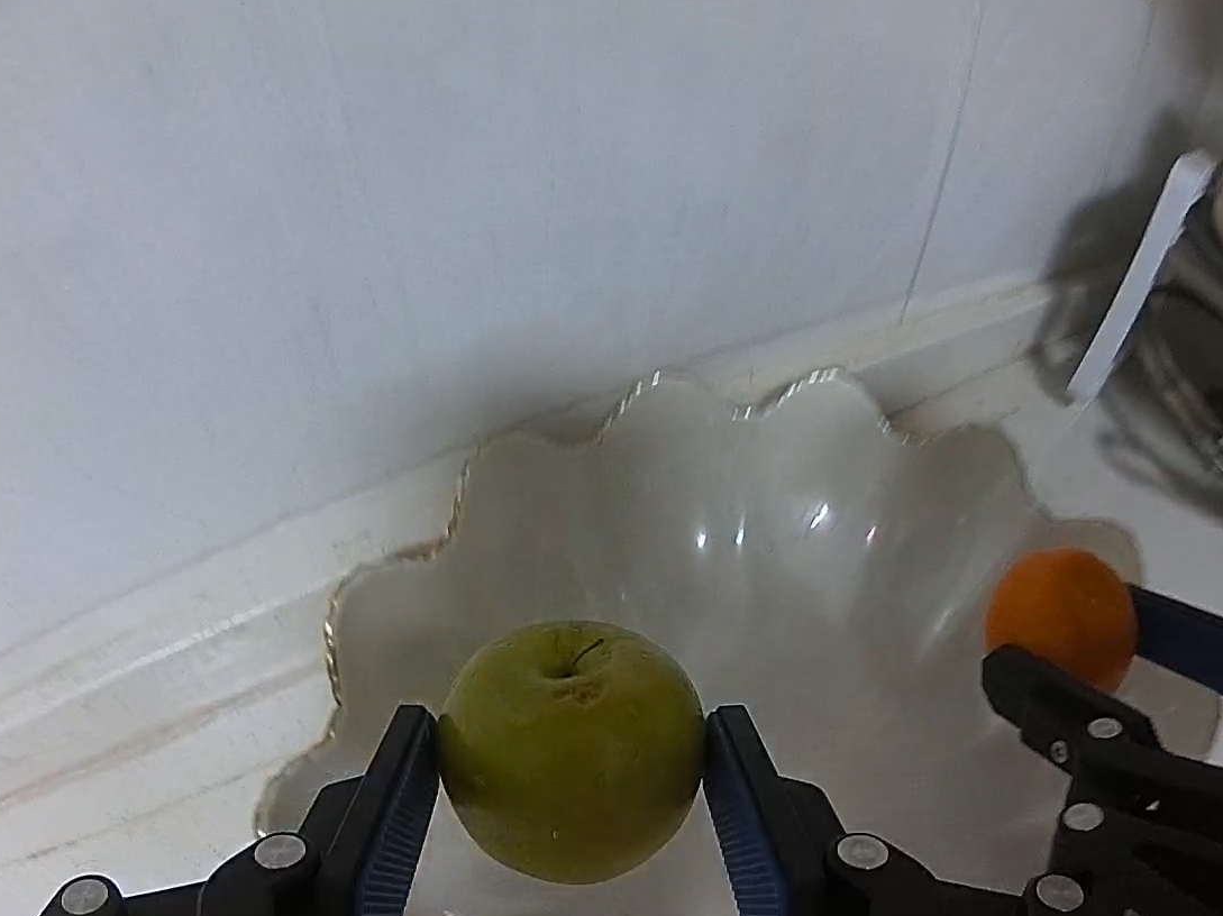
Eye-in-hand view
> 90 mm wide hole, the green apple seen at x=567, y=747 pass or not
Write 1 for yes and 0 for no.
1
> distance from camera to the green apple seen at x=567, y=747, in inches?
3.9
